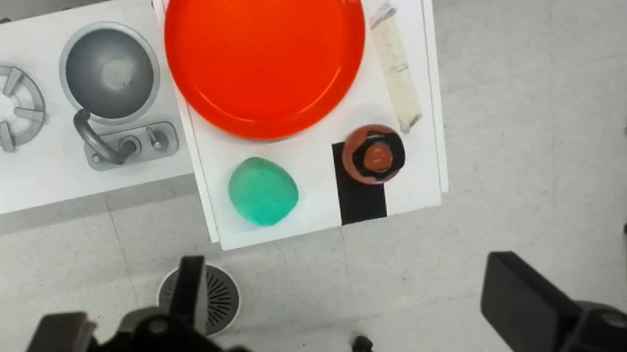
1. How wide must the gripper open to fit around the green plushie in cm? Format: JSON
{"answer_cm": 6.5}
